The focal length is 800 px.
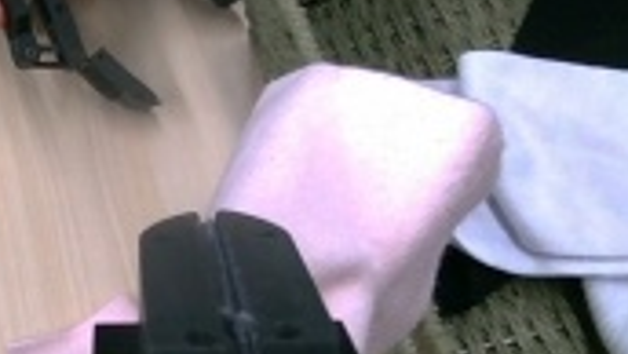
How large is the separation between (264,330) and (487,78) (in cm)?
27.2

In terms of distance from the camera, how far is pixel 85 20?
430 millimetres

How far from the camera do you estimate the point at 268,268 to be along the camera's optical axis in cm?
9.5

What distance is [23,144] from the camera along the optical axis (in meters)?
0.397

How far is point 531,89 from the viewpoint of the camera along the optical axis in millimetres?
340

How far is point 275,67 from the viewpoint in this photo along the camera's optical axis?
0.352 meters

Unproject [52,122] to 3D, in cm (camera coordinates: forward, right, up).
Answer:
(40.2, -13.6, 2.9)

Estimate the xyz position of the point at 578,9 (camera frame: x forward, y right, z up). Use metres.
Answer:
(0.386, 0.112, 0.072)

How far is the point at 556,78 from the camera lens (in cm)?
34.5

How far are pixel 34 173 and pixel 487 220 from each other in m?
0.216

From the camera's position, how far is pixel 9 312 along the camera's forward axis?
0.356 m

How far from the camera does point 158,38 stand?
41.9cm

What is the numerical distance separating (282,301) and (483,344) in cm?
25.9

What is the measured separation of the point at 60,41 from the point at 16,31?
0.021m

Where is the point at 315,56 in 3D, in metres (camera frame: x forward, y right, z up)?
(0.264, -0.001, 0.038)

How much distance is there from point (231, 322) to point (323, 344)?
1.1cm

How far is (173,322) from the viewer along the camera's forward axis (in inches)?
3.25

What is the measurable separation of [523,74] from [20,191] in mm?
237
